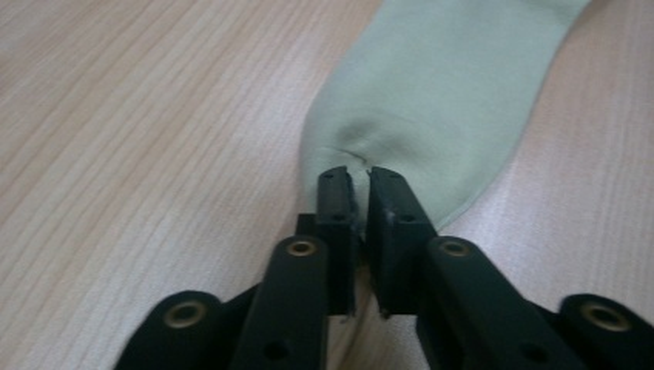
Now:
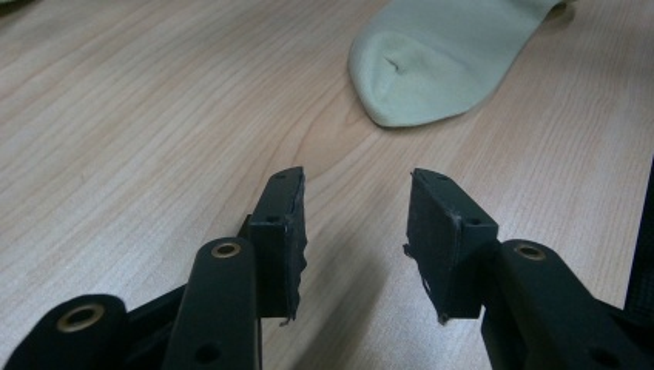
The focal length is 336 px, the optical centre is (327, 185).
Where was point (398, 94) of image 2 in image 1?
hidden
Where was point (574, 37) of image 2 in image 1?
[617, 28]
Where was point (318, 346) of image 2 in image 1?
out of view
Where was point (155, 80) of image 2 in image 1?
[58, 260]
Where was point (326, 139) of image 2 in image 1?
hidden
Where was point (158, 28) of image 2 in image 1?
[53, 169]
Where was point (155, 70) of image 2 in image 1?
[56, 241]
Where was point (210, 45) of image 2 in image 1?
[124, 179]
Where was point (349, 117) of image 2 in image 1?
hidden
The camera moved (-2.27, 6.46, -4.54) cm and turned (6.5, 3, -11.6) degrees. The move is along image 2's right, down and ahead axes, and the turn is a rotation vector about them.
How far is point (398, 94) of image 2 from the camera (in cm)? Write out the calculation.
Same point in image 1: hidden, so can't triangulate
Depth ~ 15.6 cm
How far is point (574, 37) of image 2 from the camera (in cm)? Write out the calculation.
Same point in image 1: (617, 28)
Lens distortion: small
Corrected for the turn = (617, 28) rotated by (-6.5, -3, 11.6) degrees = (598, 132)
Disparity in y = 132 - 37 = 95 px
Pixels from centre = 132 - 185 = -53 px
Depth = (focal length * move down - pixels from centre * move ahead) / disparity = (336 * 6.46 - (-53) * (-4.54)) / 95 = (2170.56 - 240.62) / 95 = 1929.94 / 95 = 20.3 cm
